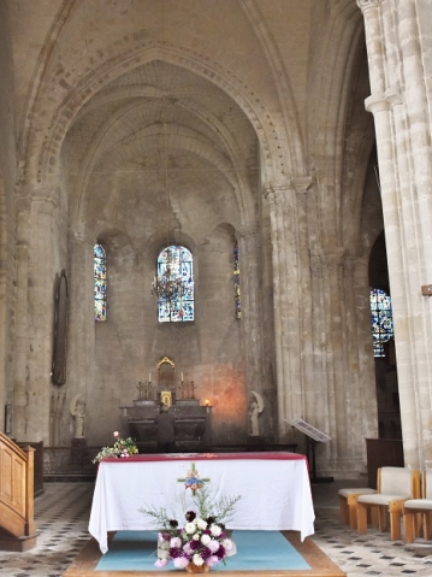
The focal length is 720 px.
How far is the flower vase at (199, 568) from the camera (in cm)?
589.5
